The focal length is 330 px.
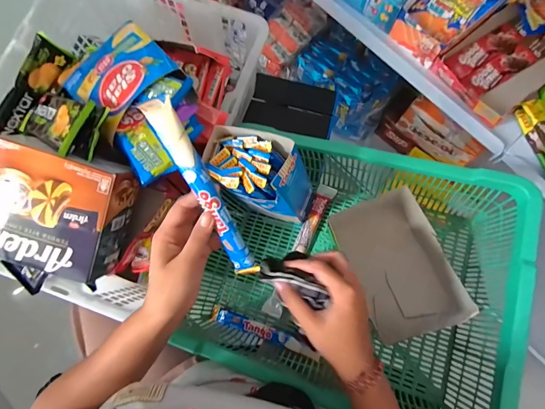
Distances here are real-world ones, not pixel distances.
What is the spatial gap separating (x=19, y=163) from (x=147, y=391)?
0.27m

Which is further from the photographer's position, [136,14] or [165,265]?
[136,14]

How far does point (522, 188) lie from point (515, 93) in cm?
22.5

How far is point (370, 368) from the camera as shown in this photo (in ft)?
1.08

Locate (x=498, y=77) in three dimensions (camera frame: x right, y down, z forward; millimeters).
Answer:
(377, -211, 548)

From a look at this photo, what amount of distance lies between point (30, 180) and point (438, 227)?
562 mm

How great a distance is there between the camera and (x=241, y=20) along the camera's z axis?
509mm

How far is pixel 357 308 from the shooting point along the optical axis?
344mm

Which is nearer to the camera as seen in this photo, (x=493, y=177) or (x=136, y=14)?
(x=493, y=177)

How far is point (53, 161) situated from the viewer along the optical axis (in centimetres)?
35.2

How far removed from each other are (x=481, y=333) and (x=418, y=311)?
81 millimetres

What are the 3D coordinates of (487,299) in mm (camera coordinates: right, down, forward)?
(289, 129, 443)

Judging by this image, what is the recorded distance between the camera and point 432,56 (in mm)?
530

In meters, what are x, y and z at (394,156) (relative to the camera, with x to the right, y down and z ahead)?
(0.178, -0.071, 0.478)

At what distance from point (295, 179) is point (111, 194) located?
22.3 centimetres

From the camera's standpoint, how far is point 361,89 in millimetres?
768

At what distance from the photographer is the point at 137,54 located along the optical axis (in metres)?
0.41

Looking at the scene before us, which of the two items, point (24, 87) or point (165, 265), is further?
point (24, 87)

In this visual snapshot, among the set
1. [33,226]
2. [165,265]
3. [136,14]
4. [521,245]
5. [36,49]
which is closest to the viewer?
[165,265]

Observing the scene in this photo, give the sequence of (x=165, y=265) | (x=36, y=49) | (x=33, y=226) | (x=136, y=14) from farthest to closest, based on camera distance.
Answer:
(x=136, y=14)
(x=36, y=49)
(x=33, y=226)
(x=165, y=265)

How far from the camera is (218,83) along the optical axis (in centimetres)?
45.1

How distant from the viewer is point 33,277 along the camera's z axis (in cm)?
40.3

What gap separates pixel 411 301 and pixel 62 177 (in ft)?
1.61
